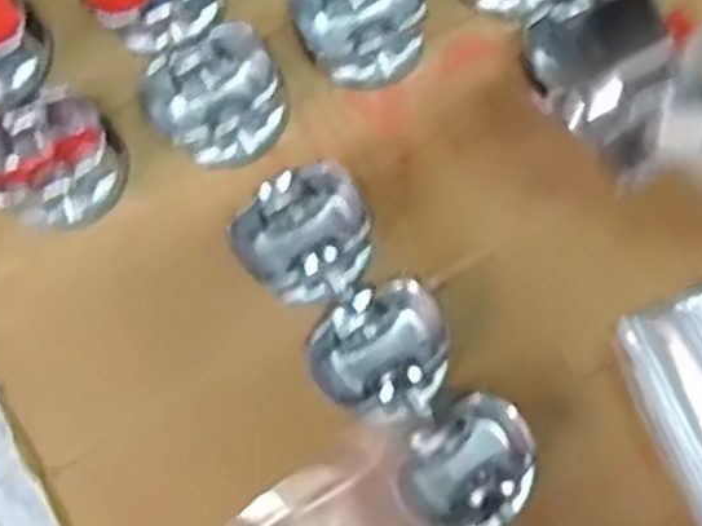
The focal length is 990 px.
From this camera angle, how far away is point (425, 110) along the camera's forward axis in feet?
1.826

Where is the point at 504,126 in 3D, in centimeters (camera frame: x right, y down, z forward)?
(8.6, -7.6, 54.6)

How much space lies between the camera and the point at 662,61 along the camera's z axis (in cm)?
35.0

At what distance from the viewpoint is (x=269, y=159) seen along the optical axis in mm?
553

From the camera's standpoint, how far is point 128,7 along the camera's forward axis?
55.1cm

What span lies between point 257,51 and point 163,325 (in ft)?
0.511

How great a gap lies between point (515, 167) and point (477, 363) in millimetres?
111

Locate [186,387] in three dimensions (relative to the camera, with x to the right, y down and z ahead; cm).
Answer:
(-8.6, 6.7, 53.9)

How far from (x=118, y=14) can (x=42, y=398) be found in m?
0.204

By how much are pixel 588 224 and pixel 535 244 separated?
31mm

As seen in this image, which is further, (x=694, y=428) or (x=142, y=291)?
(x=142, y=291)

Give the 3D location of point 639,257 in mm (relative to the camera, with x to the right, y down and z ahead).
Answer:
(157, -3, 521)

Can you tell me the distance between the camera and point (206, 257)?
55.9 centimetres

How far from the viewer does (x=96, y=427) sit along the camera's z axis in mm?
532

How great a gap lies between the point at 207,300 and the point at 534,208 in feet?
0.612

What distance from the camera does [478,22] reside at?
55.5 cm

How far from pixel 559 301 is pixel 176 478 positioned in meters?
0.222

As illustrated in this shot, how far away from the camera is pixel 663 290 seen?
20.18 inches

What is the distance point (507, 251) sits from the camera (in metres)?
0.541

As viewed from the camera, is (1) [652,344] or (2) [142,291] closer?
(1) [652,344]
